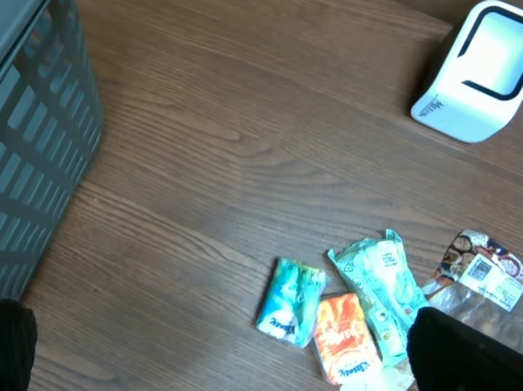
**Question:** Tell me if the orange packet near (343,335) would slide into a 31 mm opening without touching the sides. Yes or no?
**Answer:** no

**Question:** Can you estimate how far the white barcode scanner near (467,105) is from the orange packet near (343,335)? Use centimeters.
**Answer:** roughly 27.0 cm

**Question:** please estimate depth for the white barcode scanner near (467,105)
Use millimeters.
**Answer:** Maybe 411 mm.

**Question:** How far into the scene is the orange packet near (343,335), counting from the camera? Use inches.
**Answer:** It's 15.0 in away.

